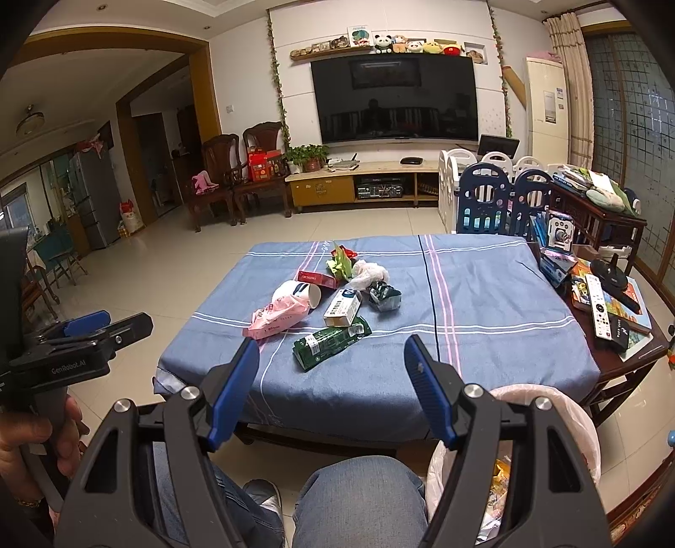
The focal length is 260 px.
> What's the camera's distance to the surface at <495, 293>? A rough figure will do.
0.5 m
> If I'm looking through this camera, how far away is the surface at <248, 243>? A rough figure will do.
2.2 m
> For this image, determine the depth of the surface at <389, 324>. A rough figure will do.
0.5 m
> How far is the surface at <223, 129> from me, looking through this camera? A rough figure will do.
2.7 m
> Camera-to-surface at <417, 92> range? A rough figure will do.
2.1 m
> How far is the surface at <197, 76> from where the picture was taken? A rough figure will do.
2.2 m
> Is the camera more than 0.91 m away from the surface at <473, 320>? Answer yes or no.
No
